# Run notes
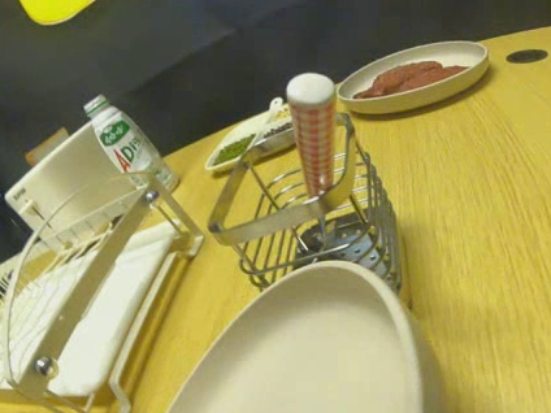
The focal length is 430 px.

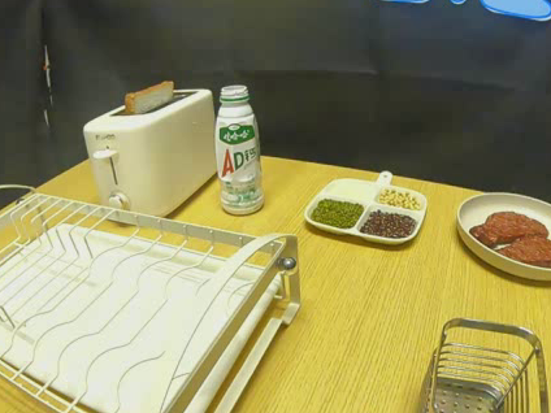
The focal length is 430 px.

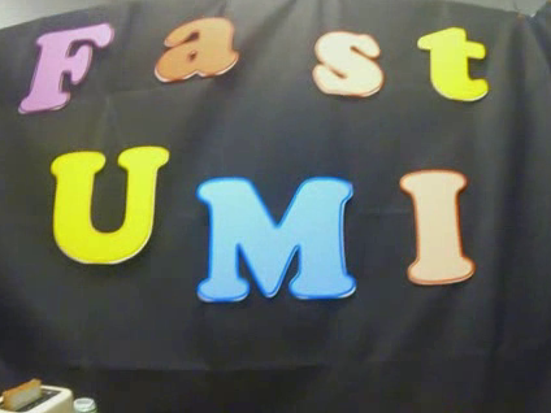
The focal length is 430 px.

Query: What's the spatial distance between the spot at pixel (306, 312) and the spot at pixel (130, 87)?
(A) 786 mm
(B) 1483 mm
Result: A
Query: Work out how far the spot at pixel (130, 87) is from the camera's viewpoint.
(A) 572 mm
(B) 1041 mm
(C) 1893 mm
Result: B
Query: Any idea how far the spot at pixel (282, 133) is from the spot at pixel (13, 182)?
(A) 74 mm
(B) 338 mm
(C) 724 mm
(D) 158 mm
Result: C
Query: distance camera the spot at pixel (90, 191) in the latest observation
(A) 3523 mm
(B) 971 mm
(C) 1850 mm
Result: B
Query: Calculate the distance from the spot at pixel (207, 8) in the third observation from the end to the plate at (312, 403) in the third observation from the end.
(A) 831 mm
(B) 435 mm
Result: A
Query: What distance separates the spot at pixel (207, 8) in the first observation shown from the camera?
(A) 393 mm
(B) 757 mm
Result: B
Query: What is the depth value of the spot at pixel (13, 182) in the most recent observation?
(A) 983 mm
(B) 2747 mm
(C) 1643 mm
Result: A
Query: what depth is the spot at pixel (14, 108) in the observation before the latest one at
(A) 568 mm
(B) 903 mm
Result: B
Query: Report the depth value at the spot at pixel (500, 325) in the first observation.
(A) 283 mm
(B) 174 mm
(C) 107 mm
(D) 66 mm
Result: B
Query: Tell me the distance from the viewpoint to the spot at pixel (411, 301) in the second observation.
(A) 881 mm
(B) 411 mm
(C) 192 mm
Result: B
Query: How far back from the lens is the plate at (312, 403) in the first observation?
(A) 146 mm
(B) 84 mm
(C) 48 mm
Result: A
